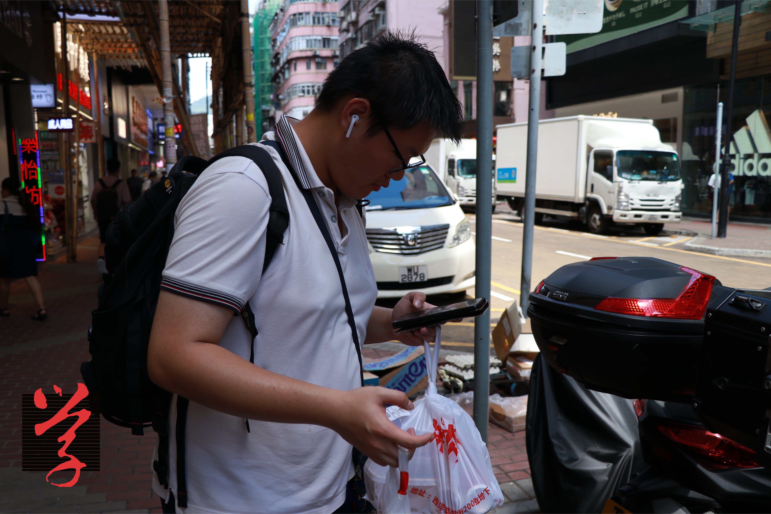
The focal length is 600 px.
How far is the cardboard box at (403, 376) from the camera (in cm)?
391.0
